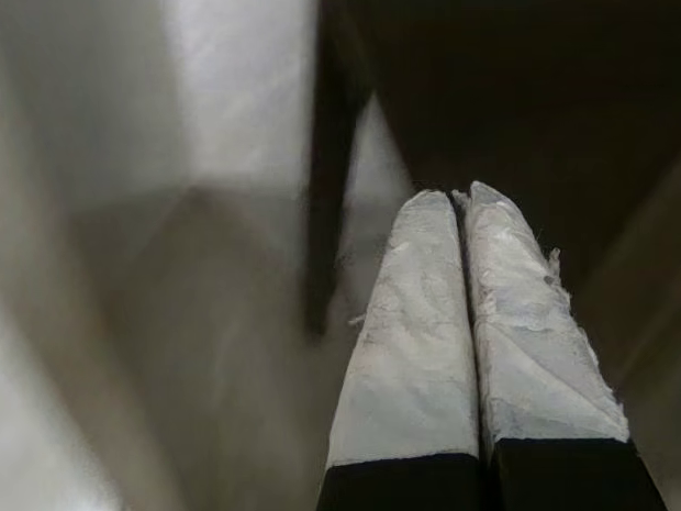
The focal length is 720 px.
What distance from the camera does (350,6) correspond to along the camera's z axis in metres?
0.433

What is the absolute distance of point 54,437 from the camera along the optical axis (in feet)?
2.780

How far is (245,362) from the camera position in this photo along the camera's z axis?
910mm

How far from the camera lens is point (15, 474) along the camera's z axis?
0.811 metres

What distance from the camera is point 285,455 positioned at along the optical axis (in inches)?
32.92

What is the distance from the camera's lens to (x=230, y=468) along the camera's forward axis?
826mm

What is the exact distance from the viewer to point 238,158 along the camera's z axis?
1.131 meters

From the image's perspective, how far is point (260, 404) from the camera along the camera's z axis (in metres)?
0.875

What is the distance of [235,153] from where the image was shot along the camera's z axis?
1.137 m
